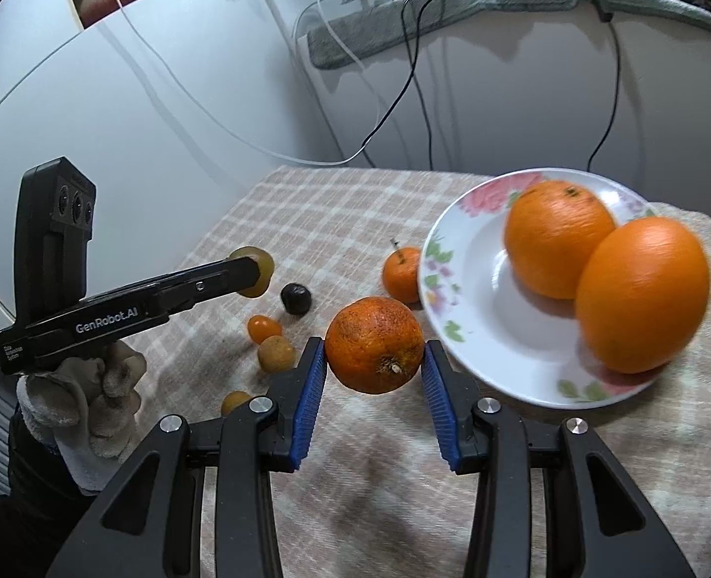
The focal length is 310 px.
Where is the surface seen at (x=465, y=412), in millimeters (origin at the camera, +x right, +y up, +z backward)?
(30, -35, -76)

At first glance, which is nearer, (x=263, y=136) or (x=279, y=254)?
(x=279, y=254)

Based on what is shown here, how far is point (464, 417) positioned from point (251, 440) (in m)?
0.055

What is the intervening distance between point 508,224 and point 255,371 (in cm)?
20.0

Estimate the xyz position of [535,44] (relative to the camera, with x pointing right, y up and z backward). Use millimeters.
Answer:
(206, 280, -220)

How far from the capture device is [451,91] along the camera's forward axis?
1.138 feet

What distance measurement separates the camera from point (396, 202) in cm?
28.5

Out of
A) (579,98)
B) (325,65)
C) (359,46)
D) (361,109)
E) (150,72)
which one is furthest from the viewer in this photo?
(361,109)

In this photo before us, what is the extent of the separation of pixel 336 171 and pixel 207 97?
0.238m

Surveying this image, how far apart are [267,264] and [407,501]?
0.159 meters

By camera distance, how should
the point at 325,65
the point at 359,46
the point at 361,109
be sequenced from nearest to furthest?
the point at 359,46 → the point at 325,65 → the point at 361,109

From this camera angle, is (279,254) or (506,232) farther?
(279,254)

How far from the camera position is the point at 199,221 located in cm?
41.0

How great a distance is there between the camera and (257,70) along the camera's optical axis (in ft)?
1.278

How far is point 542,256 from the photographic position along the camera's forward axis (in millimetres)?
133

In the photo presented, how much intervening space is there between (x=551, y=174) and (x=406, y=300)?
0.149m

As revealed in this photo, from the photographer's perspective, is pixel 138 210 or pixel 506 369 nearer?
pixel 506 369

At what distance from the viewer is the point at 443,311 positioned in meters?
0.159

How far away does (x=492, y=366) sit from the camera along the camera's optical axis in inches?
5.12

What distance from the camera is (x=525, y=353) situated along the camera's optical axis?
14.1cm

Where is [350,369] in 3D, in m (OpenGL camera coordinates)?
(-0.002, -0.029, -0.108)

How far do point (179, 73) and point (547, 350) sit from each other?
520mm

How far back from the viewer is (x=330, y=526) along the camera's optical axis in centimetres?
12.9
